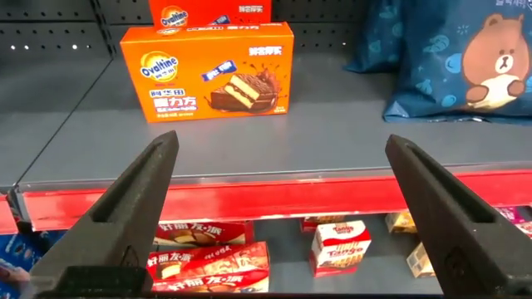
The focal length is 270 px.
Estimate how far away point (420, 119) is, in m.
0.345
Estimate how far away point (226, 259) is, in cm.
53.7
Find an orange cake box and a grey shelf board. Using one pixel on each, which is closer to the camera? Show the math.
Orange cake box: at (342, 239), depth ≈ 54.8 cm
Grey shelf board: at (317, 141), depth ≈ 31.5 cm
Comparison: 31.5 < 54.8
Answer: grey shelf board
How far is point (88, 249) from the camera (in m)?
0.066
